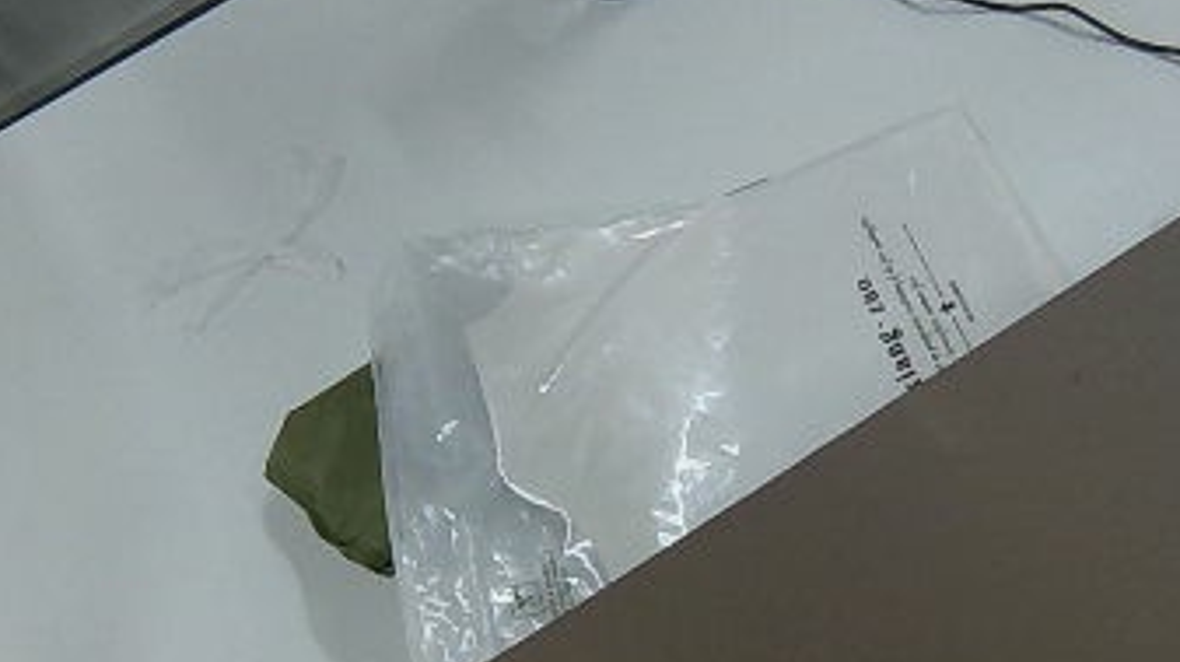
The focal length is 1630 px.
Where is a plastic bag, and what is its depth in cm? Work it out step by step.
Position in the image: (600, 383)
Endpoints: (386, 494), (969, 124)
Span in the image = sqrt((969 - 386)**2 + (494 - 124)**2) = 690 px
Physical span ~ 36.2 cm
Distance = focal length * physical span / span in the image = 1630 * 36.2 / 690 = 85.5 cm
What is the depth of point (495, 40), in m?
1.01
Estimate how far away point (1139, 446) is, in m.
0.60
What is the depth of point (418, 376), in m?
0.79
